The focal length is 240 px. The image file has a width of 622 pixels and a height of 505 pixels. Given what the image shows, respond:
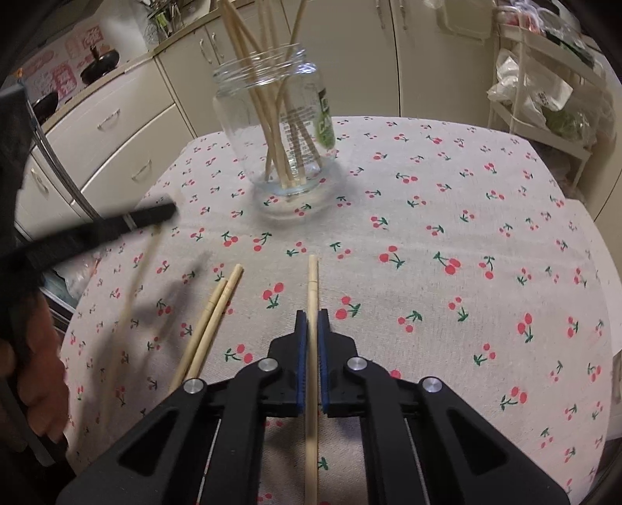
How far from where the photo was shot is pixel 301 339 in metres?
0.096

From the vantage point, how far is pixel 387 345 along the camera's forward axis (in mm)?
116

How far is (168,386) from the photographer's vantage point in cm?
12.0

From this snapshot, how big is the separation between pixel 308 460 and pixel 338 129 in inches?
11.91

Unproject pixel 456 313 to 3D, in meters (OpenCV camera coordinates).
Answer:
(0.080, 0.030, 0.115)

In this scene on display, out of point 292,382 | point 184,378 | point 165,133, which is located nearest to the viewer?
point 292,382

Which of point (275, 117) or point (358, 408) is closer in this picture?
point (358, 408)

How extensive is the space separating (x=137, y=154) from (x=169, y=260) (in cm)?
112.0

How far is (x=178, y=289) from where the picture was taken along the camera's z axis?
0.537 feet

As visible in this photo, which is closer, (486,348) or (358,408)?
(358,408)

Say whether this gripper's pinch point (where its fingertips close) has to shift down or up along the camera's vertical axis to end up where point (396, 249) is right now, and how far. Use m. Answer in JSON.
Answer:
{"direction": "up", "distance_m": 0.043}

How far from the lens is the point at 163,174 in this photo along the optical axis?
0.285 m

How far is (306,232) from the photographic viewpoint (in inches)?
6.70

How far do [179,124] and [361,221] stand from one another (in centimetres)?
137.9

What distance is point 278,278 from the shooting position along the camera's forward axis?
0.153 metres

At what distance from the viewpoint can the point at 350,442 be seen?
3.54 inches

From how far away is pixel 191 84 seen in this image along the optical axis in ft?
2.788

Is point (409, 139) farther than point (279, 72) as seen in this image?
Yes

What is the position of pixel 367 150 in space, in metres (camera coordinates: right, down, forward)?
(0.054, -0.110, 0.216)

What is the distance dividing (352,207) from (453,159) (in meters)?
0.121

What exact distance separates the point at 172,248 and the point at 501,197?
0.293 meters

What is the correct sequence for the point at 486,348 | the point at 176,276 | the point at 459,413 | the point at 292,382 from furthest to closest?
the point at 176,276
the point at 486,348
the point at 292,382
the point at 459,413

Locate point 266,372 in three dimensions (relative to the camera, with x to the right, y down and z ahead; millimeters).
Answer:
(-16, 38, 74)

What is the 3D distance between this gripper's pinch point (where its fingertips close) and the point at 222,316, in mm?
61

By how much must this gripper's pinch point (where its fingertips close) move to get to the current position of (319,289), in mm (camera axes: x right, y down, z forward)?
(3, -19, 13)

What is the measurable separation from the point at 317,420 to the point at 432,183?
0.188m

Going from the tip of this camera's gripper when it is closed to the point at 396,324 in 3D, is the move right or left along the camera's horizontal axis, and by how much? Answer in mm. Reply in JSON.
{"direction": "right", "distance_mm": 44}
